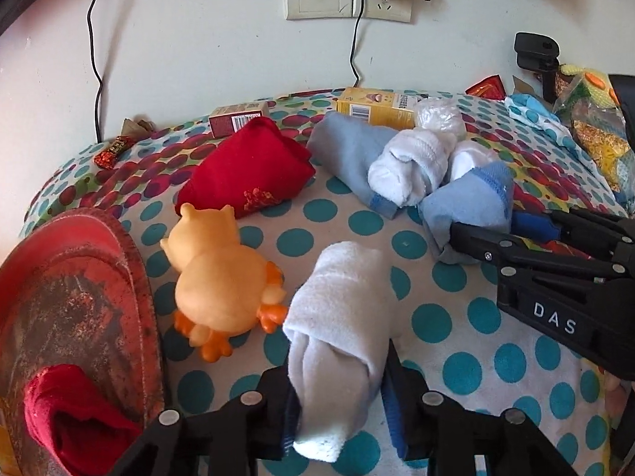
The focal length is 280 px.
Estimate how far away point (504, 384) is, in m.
0.129
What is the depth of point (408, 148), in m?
0.155
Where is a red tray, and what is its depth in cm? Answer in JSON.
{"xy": [133, 266], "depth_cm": 12.1}
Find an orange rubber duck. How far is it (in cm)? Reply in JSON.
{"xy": [224, 275], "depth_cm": 11.6}
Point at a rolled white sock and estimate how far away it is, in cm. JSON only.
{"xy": [341, 321], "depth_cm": 9.8}
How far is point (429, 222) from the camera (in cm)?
16.7
